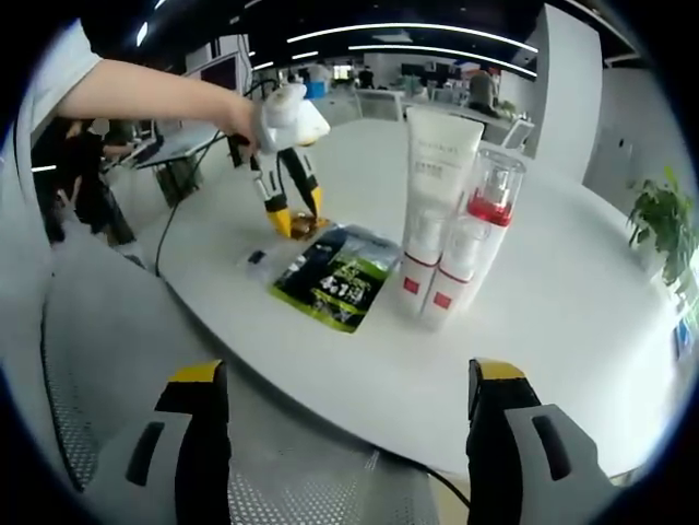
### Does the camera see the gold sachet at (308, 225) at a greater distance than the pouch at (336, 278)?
yes

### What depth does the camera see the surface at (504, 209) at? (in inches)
Around 5.7 in.

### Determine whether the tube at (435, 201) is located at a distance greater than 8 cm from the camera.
yes

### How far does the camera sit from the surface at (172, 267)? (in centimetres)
Roughly 30.9 cm from the viewpoint.

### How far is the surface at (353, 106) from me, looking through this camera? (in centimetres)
That's 213.1 cm.

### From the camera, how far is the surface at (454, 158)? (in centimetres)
Looks like 14.8 cm.

